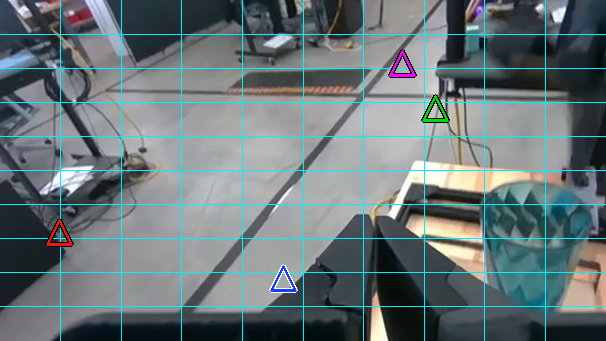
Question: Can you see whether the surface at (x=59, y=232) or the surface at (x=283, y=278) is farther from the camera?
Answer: That would be the surface at (x=59, y=232).

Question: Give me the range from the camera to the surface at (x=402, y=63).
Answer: Roughly 381cm.

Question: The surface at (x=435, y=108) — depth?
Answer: 293cm from the camera.

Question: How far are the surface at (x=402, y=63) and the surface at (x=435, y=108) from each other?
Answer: Approximately 106cm.

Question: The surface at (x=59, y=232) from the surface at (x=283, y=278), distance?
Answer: I get 173cm.

